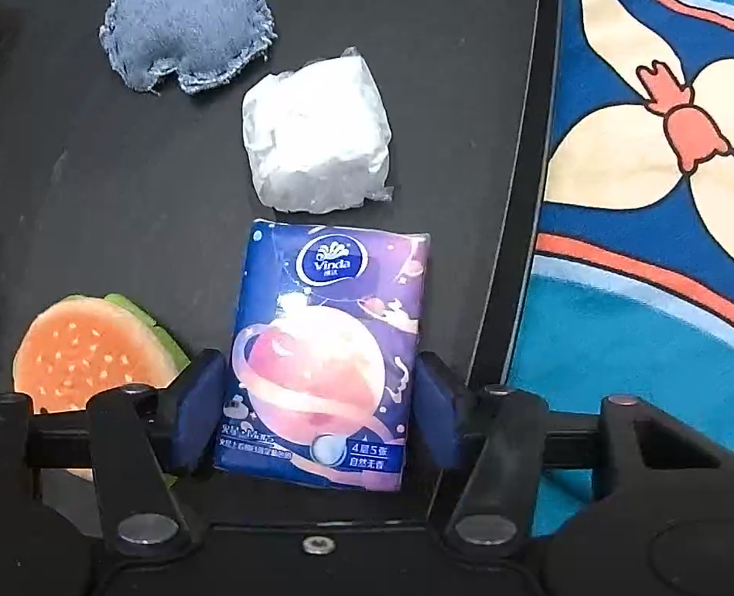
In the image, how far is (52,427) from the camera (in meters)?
0.09

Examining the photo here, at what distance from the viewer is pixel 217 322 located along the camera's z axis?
0.568 feet

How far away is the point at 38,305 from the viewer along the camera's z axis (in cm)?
17.5

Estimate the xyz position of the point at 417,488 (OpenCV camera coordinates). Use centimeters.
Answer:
(1.5, 5.4, 15.5)

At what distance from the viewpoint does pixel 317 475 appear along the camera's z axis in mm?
124

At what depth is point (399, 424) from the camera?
0.414 ft

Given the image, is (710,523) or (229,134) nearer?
(710,523)

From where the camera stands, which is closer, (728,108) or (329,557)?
(329,557)

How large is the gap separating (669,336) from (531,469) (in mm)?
121

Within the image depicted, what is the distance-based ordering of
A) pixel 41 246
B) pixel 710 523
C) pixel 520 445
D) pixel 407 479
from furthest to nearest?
pixel 41 246 → pixel 407 479 → pixel 520 445 → pixel 710 523

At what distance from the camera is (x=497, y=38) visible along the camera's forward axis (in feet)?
0.62

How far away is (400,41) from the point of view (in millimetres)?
190

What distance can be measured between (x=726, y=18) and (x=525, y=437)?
0.716 feet

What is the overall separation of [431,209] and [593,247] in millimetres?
55

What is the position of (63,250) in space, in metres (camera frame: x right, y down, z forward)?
(-0.104, -0.014, 0.179)

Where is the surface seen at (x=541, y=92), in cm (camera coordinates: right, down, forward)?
(5.4, -6.1, 16.3)

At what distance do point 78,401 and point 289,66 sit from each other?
0.13m

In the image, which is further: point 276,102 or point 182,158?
point 182,158

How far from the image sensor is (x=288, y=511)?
16.0cm

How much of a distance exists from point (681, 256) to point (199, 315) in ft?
0.52

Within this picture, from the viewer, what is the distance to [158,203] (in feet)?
0.59

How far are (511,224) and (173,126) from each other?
11.8 centimetres

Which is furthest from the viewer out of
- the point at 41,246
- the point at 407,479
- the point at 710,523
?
the point at 41,246
